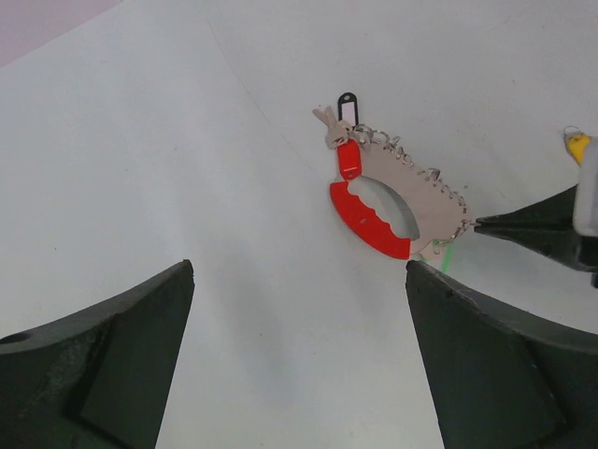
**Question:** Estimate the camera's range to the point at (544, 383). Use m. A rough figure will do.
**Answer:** roughly 0.07 metres

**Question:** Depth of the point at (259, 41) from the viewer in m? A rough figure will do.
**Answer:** roughly 0.45 metres

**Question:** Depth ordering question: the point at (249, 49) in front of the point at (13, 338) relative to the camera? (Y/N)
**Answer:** N

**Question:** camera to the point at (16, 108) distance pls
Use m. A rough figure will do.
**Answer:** roughly 0.48 metres

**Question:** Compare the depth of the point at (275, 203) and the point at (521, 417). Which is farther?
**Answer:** the point at (275, 203)

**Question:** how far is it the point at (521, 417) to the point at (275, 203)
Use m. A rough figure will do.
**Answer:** roughly 0.33 metres

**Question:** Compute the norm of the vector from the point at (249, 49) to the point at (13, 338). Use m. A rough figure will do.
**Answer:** roughly 0.44 metres

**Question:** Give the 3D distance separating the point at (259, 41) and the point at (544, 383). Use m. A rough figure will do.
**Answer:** roughly 0.47 metres

